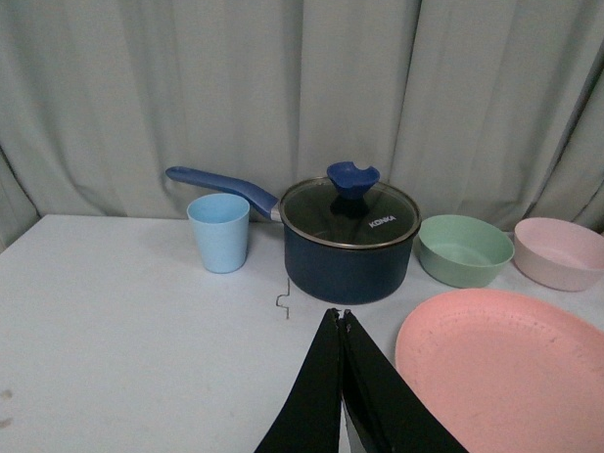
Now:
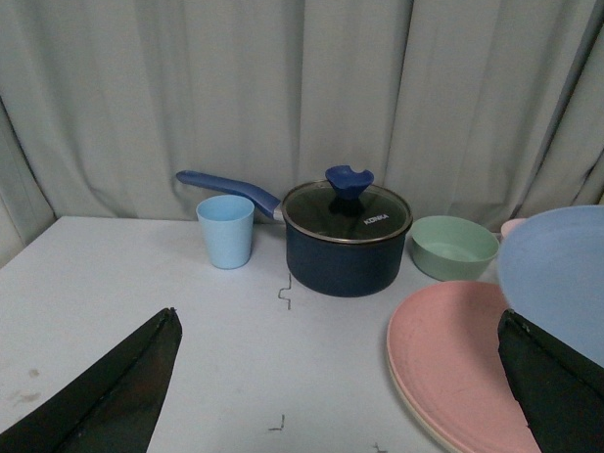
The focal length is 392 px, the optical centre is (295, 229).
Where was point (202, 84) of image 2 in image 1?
[191, 73]
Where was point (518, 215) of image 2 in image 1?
[533, 213]
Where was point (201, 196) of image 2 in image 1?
[193, 193]
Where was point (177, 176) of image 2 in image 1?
[167, 173]
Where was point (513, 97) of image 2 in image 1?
[532, 87]
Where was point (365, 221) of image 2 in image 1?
[370, 224]
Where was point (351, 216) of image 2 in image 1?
[355, 218]
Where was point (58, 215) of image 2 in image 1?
[41, 213]
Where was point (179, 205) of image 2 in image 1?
[170, 203]
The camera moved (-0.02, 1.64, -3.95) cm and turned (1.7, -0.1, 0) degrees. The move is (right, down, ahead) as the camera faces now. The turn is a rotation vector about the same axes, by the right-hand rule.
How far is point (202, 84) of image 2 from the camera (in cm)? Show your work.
Match in image 1: (191, 73)
Lens distortion: small
Corrected for the turn = (191, 73) rotated by (-1.7, 0.1, 0) degrees = (193, 86)
Disparity in x = 193 − 202 = -9 px, too small to triangulate
Depth ≈ 50.1 cm
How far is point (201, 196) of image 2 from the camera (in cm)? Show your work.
Match in image 1: (193, 193)
Lens distortion: small
Corrected for the turn = (193, 193) rotated by (-1.7, 0.1, 0) degrees = (194, 205)
Disparity in y = 205 − 196 = 9 px, too small to triangulate
Depth ≈ 61.5 cm
